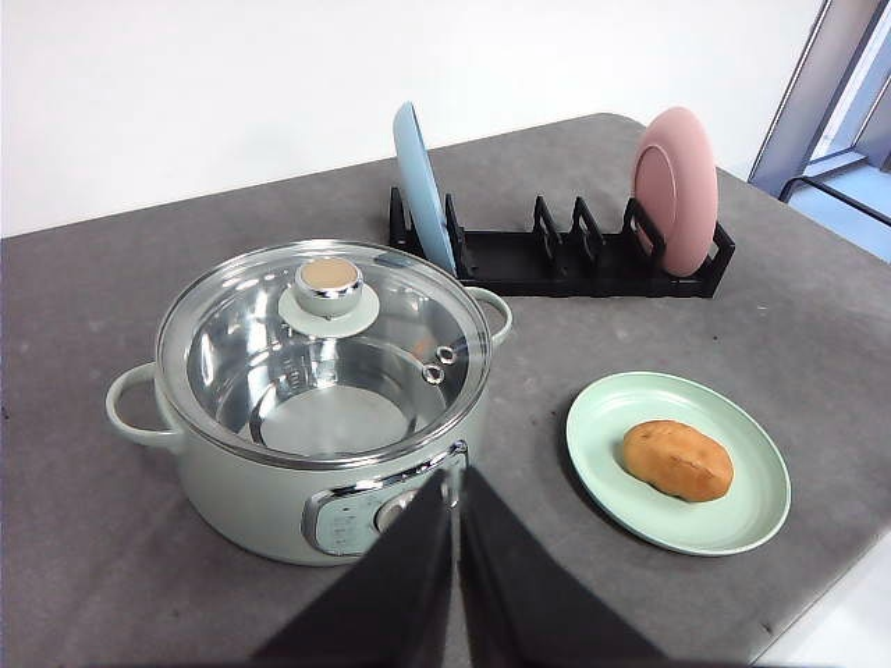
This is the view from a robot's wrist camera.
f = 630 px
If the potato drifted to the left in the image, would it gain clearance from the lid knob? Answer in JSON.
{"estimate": "no"}

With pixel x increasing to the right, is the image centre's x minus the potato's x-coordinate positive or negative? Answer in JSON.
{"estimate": "negative"}

